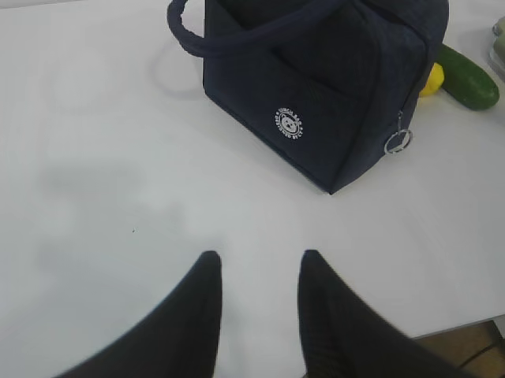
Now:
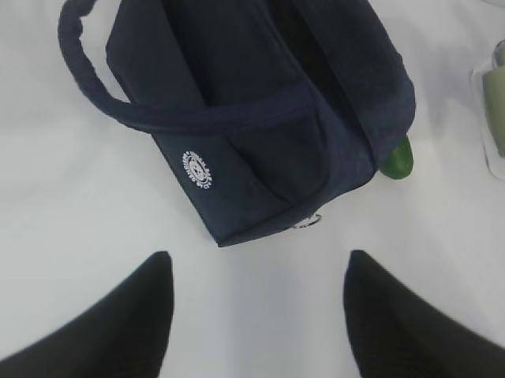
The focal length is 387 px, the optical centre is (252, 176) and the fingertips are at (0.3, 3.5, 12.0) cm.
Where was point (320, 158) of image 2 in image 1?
[368, 31]
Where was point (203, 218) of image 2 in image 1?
[305, 171]
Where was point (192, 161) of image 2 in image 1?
[283, 118]
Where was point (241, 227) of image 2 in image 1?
[340, 161]
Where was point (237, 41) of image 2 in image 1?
out of view
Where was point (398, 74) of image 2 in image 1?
out of view
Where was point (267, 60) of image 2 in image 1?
out of view
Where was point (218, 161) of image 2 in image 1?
[299, 97]
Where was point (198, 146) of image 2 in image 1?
[282, 97]
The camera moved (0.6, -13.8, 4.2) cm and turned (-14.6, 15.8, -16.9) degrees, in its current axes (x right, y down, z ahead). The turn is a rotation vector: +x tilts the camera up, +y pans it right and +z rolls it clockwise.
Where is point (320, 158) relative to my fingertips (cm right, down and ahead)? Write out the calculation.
In image 1: (368, 31)
Lens distortion: small
Without the rotation = (368, 31) rotated by (14.6, -15.8, 16.9) degrees = (320, -52)
Parallax in y = -52 - 158 = -210 px
Pixels from centre = -52 - 176 = -228 px
Depth = (focal length × move down - pixels from centre × move ahead) / parallax = (387 × (-13.8) - (-228) × 4.2) / (-210) = (-5340.6 - (-957.6)) / (-210) = -4383 / (-210) = 20.9 cm
Right of the camera = (x - centre x) × depth / focal length = (320 - 252) × 20.9 / 387 = 3.7 cm
Down from the camera = (y - centre y) × depth / focal length = (158 - 176) × 20.9 / 387 = -1.0 cm
From the fingertips = (right, down, depth) - fingertips = (3.7, -1.0, 20.9) - (0.3, 3.5, 12.0) = (3.4, -4.5, 8.9) cm
Between the fingers? no
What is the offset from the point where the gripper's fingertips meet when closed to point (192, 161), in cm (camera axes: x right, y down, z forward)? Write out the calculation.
In image 1: (283, 118)
Lens distortion: small
Without the rotation = (283, 118) rotated by (14.6, -15.8, 16.9) degrees = (207, 7)
Parallax in y = 7 - 161 = -154 px
Pixels from centre = 7 - 176 = -169 px
Depth = (focal length × move down - pixels from centre × move ahead) / parallax = (387 × (-13.8) - (-169) × 4.2) / (-154) = (-5340.6 - (-709.8)) / (-154) = -4630.8 / (-154) = 30.1 cm
Right of the camera = (x - centre x) × depth / focal length = (192 - 252) × 30.1 / 387 = -4.7 cm
Down from the camera = (y - centre y) × depth / focal length = (161 - 176) × 30.1 / 387 = -1.2 cm
From the fingertips = (right, down, depth) - fingertips = (-4.7, -1.2, 30.1) - (0.3, 3.5, 12.0) = (-5.0, -4.7, 18.1) cm
Between the fingers? no
